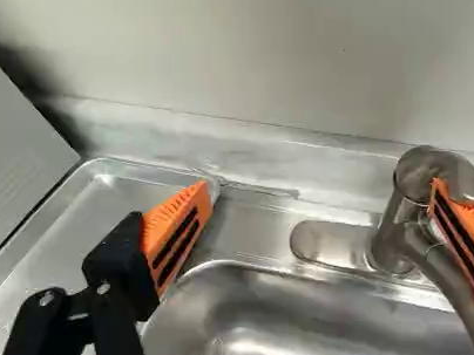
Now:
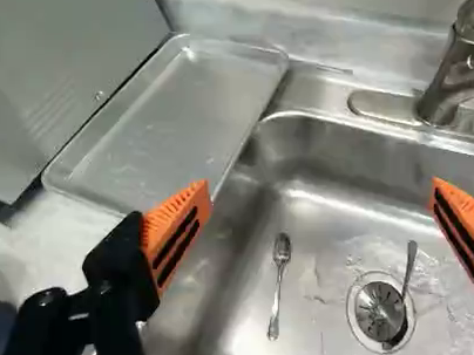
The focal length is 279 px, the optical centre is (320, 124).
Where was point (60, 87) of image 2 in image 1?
out of view
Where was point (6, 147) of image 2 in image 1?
out of view
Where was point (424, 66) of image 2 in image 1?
[380, 186]
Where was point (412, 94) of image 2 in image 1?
[369, 222]
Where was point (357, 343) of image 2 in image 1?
out of view
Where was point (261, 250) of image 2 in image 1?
out of view
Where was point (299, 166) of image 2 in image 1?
[241, 313]
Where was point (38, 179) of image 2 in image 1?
out of view
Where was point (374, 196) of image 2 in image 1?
[338, 342]
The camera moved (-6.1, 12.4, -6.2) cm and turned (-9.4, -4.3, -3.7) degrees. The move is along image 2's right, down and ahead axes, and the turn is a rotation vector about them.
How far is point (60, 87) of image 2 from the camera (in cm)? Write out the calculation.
In image 1: out of view, so can't triangulate
Depth by eye ≈ 35.0 cm
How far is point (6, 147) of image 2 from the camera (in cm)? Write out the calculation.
In image 1: out of view, so can't triangulate
Depth by eye ≈ 30.7 cm
